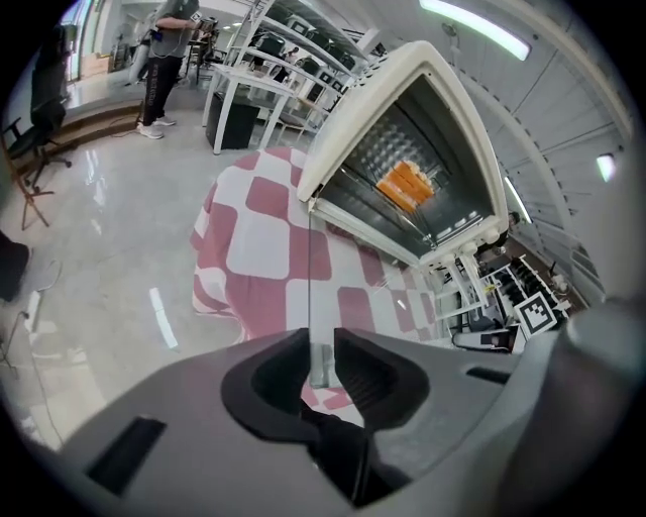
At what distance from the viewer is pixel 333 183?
8.71 inches

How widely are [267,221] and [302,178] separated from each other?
0.316ft

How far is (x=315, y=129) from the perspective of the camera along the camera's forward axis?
8.457 feet

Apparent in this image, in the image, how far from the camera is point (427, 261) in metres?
0.351

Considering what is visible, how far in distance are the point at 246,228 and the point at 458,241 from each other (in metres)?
0.427

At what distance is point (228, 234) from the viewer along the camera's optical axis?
6.23 inches

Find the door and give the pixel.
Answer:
(319, 363)

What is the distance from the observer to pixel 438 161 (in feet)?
1.040

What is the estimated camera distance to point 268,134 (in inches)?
52.31

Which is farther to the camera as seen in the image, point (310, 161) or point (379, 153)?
point (379, 153)

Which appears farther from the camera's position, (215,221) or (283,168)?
(283,168)

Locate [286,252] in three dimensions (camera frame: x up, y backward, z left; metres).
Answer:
(0.003, -0.191, 0.045)

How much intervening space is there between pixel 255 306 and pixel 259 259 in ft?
0.178

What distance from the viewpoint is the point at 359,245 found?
0.957 ft

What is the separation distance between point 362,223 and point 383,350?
251 mm

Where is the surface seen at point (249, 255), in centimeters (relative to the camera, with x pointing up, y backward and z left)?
(-0.1, -16.2, 8.1)

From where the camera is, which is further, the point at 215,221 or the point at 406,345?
the point at 215,221

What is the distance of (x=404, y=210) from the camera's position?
0.903 ft
